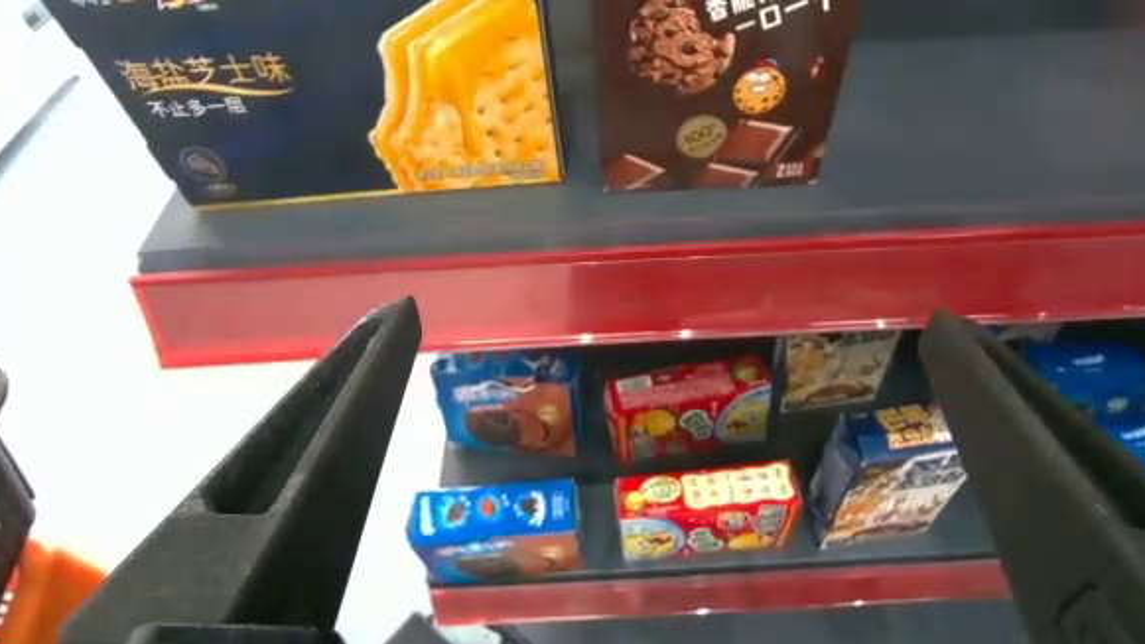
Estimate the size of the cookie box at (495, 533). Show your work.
Real span: about 13.5 cm
Opposite edges: (411, 540), (576, 527)
Span in the image = sqrt((576 - 411)^2 + (540 - 527)^2) = 166 px
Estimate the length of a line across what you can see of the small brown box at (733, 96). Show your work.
Real span: about 9.2 cm
Opposite edges: (602, 96), (836, 96)
Span in the image = 836 - 602 = 234 px
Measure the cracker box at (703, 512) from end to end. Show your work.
Real span: about 15.2 cm
Opposite edges: (620, 521), (800, 502)
Span in the image = sqrt((800 - 620)^2 + (521 - 502)^2) = 181 px
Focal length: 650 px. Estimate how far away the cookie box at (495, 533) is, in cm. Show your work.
Depth = focal length * real span / span in the image = 650 * 13.5 / 166 = 52.9 cm
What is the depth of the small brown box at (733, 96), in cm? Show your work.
Depth = focal length * real span / span in the image = 650 * 9.2 / 234 = 25.6 cm
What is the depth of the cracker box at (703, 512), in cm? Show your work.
Depth = focal length * real span / span in the image = 650 * 15.2 / 181 = 54.6 cm
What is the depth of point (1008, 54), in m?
0.338
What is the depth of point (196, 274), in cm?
26.1
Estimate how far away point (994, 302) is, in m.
0.281
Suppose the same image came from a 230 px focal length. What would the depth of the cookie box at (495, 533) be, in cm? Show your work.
Depth = focal length * real span / span in the image = 230 * 13.5 / 166 = 18.7 cm
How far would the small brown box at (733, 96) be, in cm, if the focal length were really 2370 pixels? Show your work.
Depth = focal length * real span / span in the image = 2370 * 9.2 / 234 = 93.2 cm
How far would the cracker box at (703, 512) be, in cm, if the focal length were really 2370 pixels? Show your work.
Depth = focal length * real span / span in the image = 2370 * 15.2 / 181 = 199.0 cm
